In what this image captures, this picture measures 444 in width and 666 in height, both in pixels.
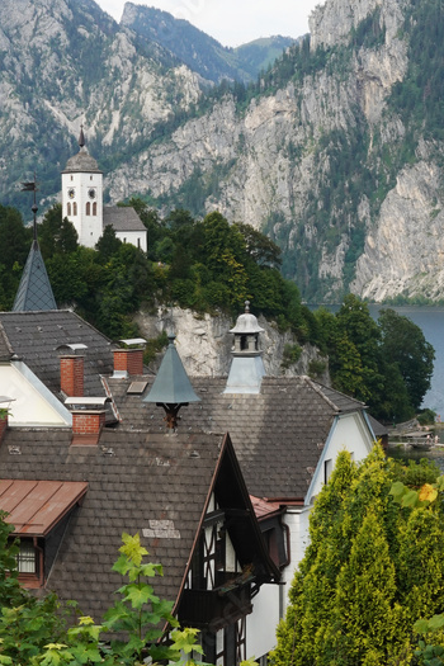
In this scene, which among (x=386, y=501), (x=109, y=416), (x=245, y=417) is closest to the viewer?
(x=386, y=501)

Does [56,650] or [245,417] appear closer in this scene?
[56,650]

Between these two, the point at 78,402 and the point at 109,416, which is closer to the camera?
the point at 78,402

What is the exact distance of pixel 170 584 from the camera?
18.0 meters

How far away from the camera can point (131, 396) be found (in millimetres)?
29646

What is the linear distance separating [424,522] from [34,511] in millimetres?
6408

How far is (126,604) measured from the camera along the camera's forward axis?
5.88 metres

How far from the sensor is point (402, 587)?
18.1 m

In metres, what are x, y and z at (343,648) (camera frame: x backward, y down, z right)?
(-17.47, 4.73, 1.83)

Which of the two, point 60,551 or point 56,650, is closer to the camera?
point 56,650

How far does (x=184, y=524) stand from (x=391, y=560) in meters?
3.38

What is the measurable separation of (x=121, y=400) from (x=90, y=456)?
28.5 ft

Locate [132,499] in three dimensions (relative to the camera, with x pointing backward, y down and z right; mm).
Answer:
(-19684, 2803, -1506)

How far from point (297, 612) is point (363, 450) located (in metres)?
17.9

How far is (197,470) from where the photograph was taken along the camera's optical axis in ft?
63.1

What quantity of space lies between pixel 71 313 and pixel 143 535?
14614 mm

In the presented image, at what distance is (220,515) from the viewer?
20.4 m

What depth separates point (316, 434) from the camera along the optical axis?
32216 millimetres

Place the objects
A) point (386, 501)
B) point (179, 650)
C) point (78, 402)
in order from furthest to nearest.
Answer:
point (78, 402), point (386, 501), point (179, 650)

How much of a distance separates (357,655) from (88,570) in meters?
4.66

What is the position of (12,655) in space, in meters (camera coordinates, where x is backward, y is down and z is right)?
(-7.83, 2.13, -1.39)

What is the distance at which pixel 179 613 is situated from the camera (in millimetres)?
18622

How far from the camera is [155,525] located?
19.0m
